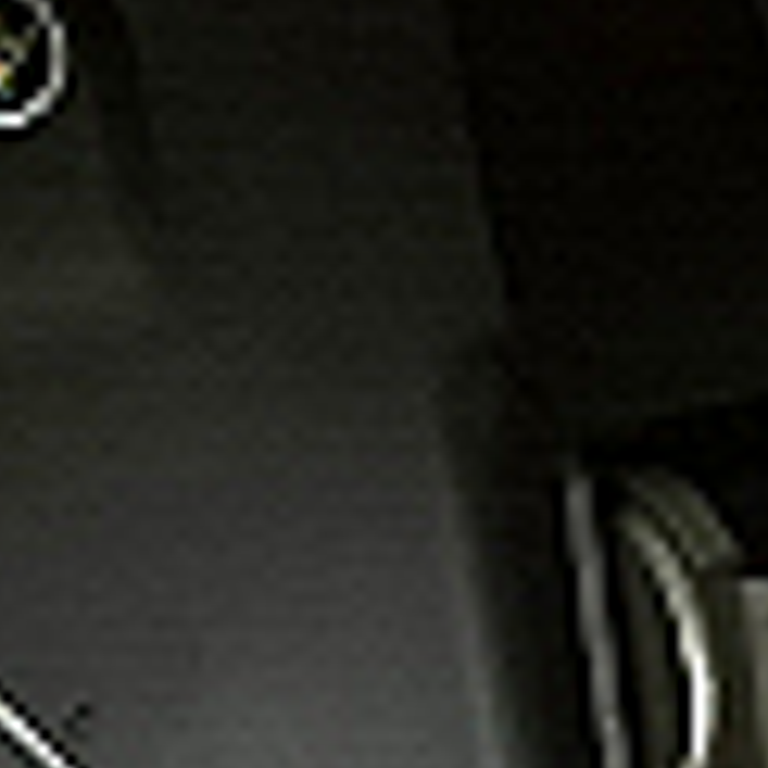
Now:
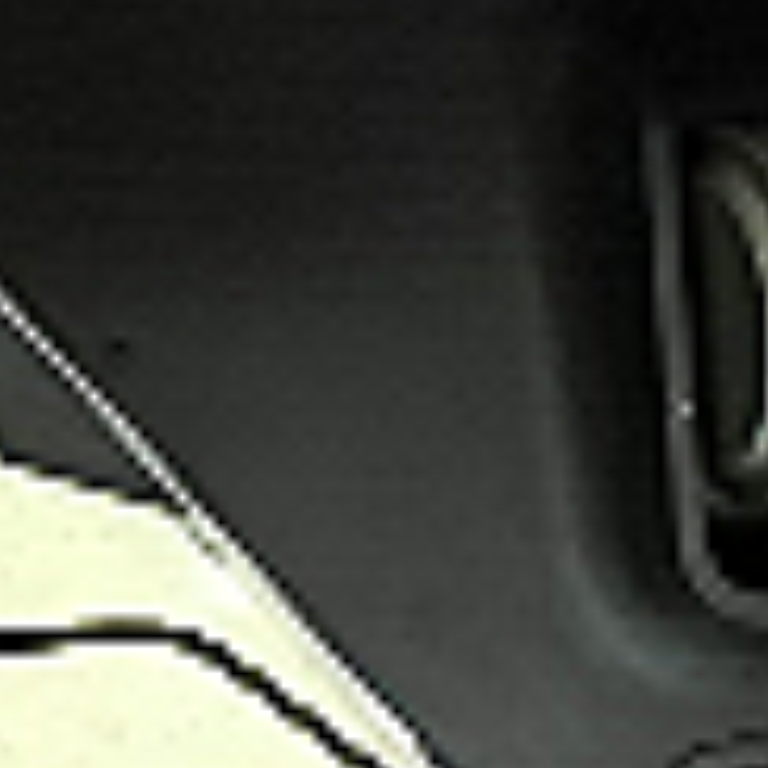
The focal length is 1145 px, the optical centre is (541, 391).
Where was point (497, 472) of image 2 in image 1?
out of view
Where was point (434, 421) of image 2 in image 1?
[382, 752]
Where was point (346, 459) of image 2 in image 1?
out of view
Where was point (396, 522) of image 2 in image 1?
out of view
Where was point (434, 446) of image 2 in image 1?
out of view
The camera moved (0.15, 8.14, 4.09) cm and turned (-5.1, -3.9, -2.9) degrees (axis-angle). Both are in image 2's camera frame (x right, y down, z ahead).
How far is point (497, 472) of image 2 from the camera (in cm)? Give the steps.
In image 1: out of view, so can't triangulate
Estimated depth ≈ 39.5 cm
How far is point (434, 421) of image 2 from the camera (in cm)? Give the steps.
In image 1: (382, 752)
Lens distortion: small
Without the rotation = (382, 752) rotated by (5.1, 3.9, 2.9) degrees = (449, 634)
Parallax in y = 634 - 421 = 213 px
Pixels from centre = 634 - 391 = 243 px
Depth = (focal length · move down - pixels from centre · move ahead) / parallax = (1145 · 8.14 - 243 · 4.09) / 213 = (9320.3 - 993.87) / 213 = 8326.43 / 213 = 39.1 cm
